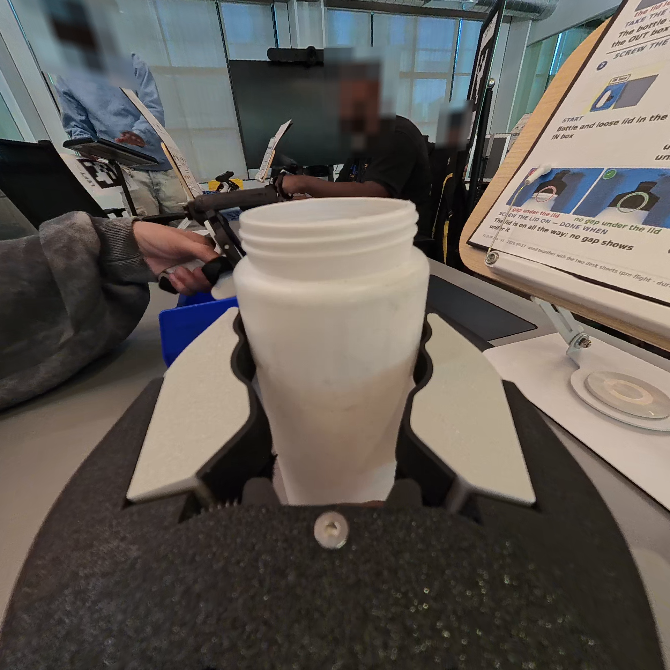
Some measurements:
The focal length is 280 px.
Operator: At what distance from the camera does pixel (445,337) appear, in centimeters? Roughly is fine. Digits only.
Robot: 11
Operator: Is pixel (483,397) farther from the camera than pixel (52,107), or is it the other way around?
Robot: pixel (52,107)
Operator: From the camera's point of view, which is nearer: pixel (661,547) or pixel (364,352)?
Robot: pixel (364,352)
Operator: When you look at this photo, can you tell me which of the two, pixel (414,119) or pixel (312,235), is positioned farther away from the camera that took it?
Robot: pixel (414,119)
